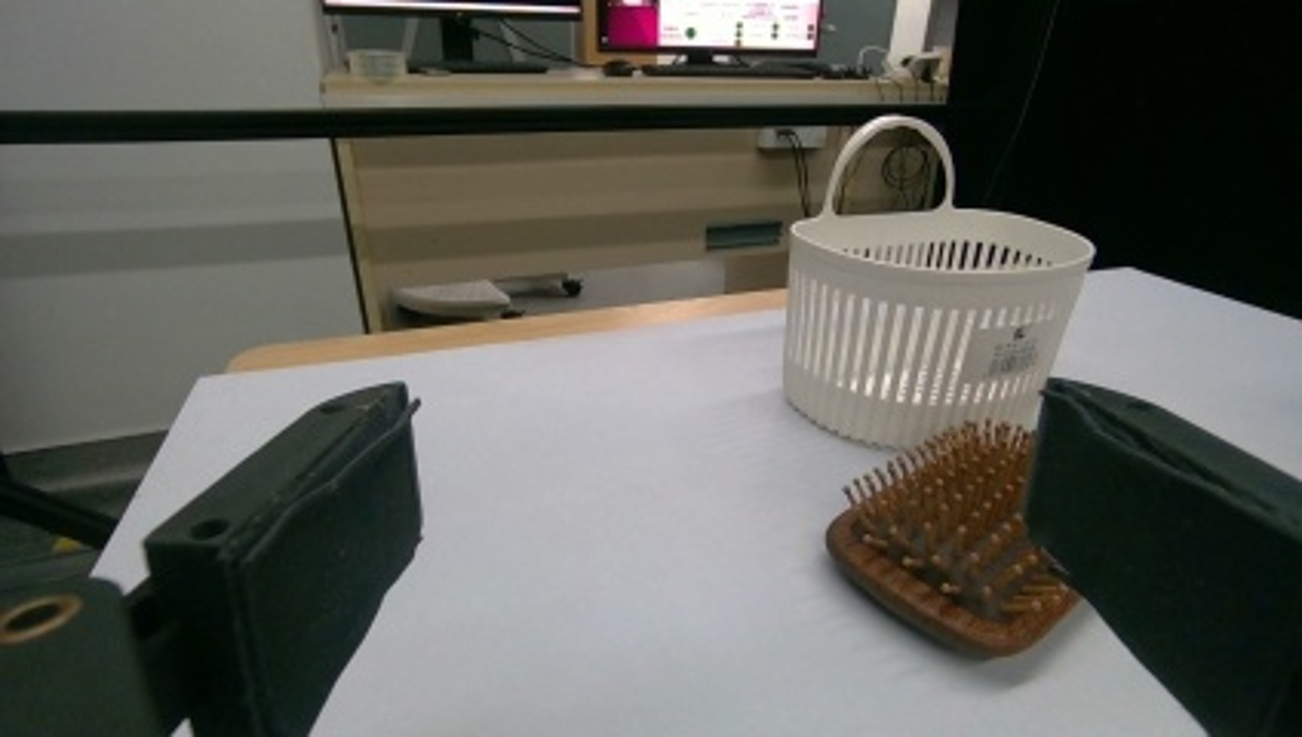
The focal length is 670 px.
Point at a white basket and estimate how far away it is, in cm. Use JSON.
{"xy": [935, 293], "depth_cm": 30.3}
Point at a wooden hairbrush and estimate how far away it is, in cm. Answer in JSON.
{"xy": [928, 545], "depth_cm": 24.2}
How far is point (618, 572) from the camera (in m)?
0.266
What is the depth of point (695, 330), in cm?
49.7
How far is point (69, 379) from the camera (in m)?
1.271
